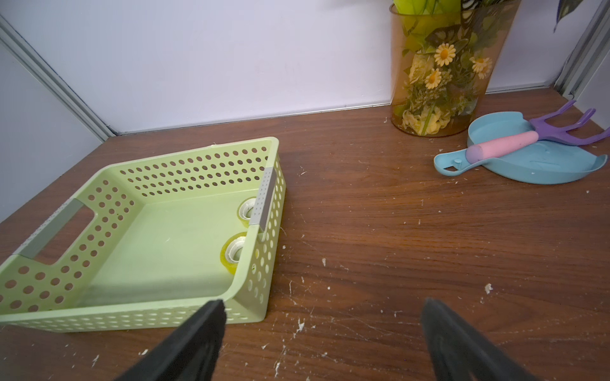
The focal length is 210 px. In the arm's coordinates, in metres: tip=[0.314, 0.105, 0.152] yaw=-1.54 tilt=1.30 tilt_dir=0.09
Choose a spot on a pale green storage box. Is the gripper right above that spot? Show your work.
Pale green storage box: pixel (145, 266)
Where the gripper would land: (354, 377)
Offset right in the image ≈ -0.282 m
Offset up in the image ≈ 0.122 m
Image right, in the arm's axes = (cos(yaw), sin(yaw)) = (cos(-1.54), sin(-1.54)) = (0.031, -1.000)
Image up, in the arm's axes = (-sin(yaw), cos(yaw)) = (1.000, 0.031)
Move = offset right * image right + offset up * image up = -0.282 * (0.031, -1.000) + 0.122 * (1.000, 0.031) = (0.113, 0.286) m
Goal = tip + move = (0.314, 0.105) + (0.113, 0.286) = (0.427, 0.391) m
Distance to move = sqrt(0.113^2 + 0.286^2) = 0.308 m
Lined up (within 0.02 m)? 0.308 >= 0.02, so no
